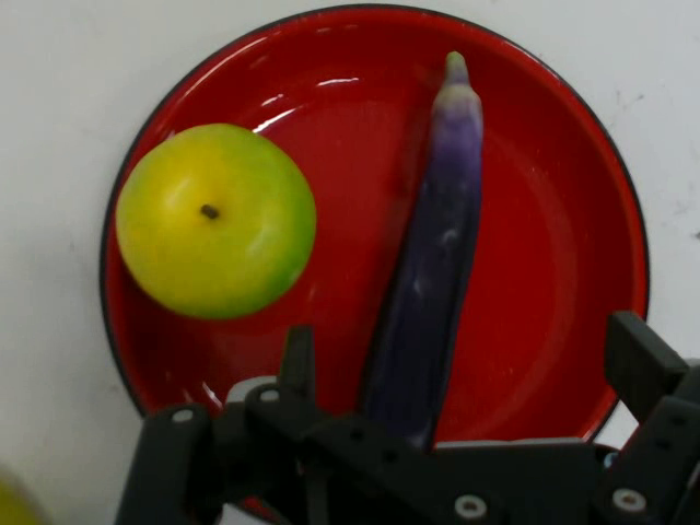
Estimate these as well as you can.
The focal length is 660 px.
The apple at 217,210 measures 80 mm across.
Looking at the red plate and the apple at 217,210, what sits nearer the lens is the apple.
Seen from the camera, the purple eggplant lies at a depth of 275 mm.
